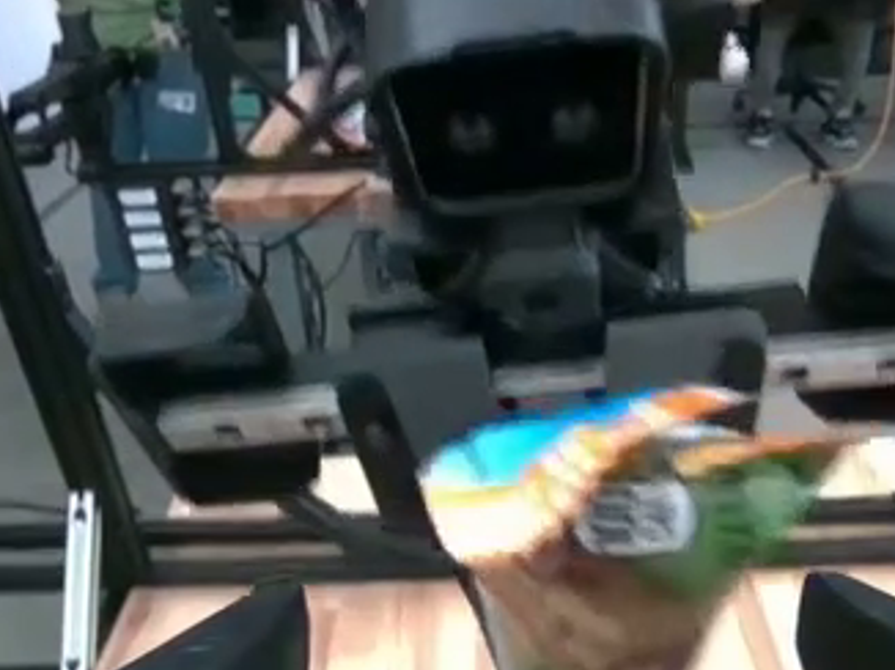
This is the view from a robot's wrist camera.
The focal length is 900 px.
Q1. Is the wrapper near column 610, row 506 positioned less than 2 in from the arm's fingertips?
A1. Yes

